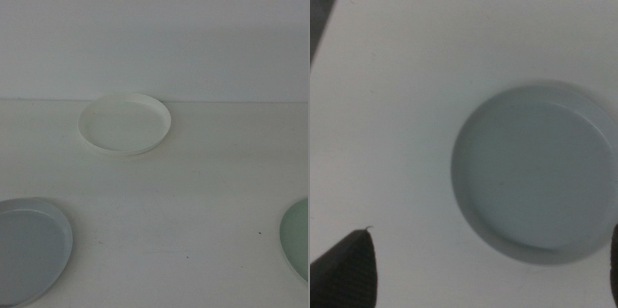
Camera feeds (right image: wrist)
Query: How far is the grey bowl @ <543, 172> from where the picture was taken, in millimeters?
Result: 390
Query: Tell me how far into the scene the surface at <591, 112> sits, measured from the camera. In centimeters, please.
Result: 40.6
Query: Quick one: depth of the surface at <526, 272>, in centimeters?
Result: 36.5
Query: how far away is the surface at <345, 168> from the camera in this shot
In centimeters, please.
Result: 38.8
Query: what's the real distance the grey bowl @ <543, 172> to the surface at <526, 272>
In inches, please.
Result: 3.9
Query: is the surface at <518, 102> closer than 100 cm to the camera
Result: Yes.
